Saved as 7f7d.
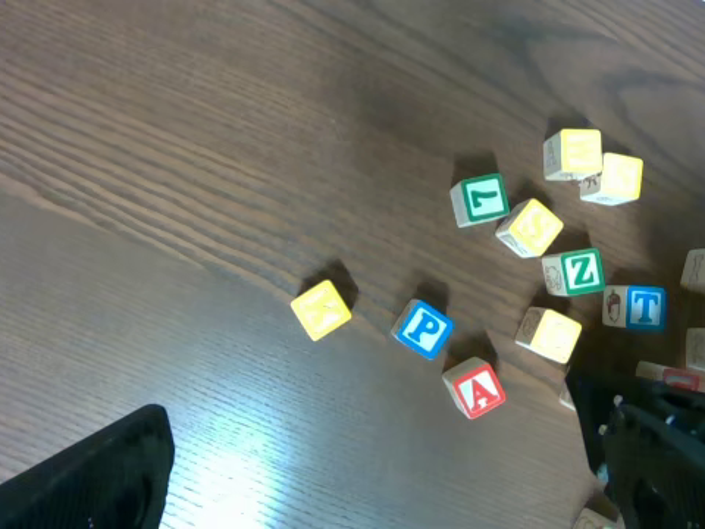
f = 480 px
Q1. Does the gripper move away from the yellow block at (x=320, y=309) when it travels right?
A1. Yep.

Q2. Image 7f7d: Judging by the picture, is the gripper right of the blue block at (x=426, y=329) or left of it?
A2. Left.

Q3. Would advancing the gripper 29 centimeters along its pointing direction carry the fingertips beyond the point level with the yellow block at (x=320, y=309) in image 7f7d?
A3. Yep.

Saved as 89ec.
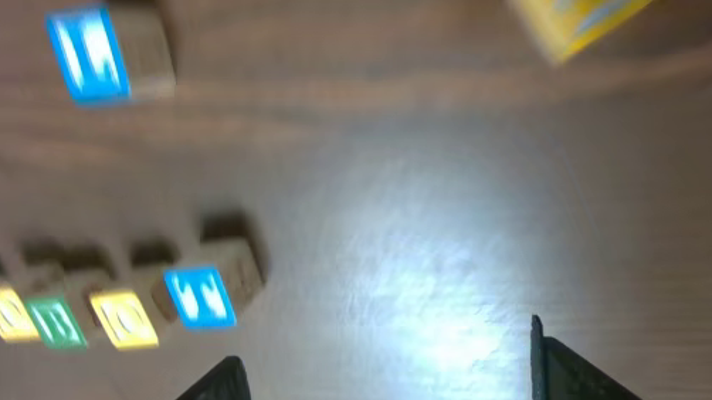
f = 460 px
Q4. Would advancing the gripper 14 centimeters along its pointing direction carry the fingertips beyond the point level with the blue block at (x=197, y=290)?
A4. Yep.

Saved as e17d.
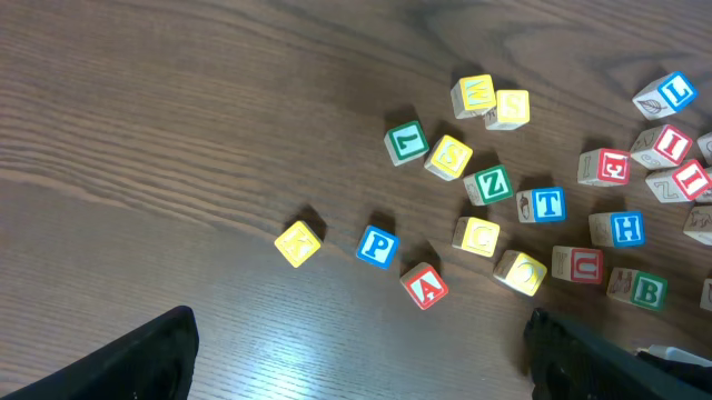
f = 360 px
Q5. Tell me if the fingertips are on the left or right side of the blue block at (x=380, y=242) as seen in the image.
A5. Left.

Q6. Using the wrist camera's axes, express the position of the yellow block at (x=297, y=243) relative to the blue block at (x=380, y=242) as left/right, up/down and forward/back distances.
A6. 7.2 centimeters to the left / 0.1 centimeters down / 0.3 centimeters back.

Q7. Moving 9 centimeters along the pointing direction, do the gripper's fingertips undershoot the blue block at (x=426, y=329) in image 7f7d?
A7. Yep.

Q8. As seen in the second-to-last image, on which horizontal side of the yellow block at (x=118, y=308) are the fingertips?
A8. Right.

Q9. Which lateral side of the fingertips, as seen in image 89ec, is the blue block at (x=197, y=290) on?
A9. Left.

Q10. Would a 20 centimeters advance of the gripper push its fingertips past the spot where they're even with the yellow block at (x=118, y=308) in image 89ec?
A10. Yep.

